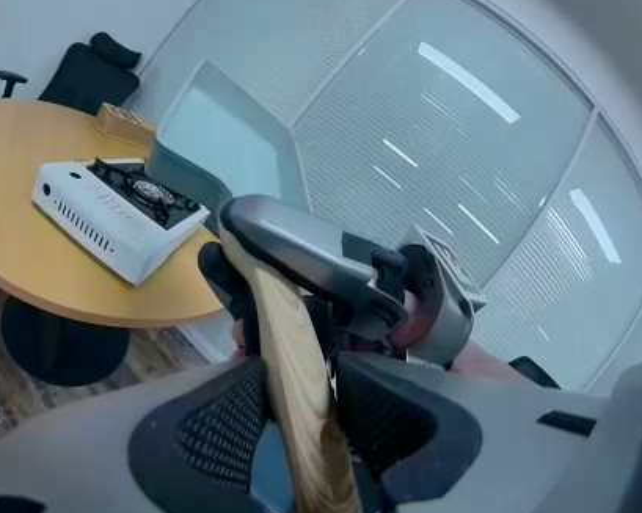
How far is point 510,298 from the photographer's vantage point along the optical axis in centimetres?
88.1

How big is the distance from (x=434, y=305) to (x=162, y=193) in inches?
22.43

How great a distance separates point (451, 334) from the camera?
0.378ft

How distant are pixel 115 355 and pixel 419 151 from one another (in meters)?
1.485

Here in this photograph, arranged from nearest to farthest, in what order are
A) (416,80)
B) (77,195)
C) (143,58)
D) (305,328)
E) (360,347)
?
(305,328) → (360,347) → (77,195) → (416,80) → (143,58)

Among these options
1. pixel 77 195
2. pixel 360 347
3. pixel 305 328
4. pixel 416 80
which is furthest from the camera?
pixel 416 80

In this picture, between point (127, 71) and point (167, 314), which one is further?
point (127, 71)

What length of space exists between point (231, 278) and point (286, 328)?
0.057 metres

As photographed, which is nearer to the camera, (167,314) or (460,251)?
(167,314)

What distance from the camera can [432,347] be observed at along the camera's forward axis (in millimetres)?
115

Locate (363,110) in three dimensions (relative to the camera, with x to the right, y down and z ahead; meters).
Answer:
(0.185, -0.596, 0.871)

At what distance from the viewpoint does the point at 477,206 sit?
33.90 inches

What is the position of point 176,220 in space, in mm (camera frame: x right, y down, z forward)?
(-292, -71, 424)

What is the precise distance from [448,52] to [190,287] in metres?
1.301

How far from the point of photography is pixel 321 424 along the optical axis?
0.077 m

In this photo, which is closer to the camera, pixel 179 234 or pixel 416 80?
pixel 179 234

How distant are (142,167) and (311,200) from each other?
637 millimetres

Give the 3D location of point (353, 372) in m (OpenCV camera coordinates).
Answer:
(0.014, 0.049, 0.096)

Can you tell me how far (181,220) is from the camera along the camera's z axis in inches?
17.31

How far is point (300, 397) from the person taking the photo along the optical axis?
0.079 metres

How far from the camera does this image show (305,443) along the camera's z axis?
0.071m

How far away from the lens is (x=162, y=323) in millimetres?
325

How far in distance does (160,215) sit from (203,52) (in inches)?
47.42
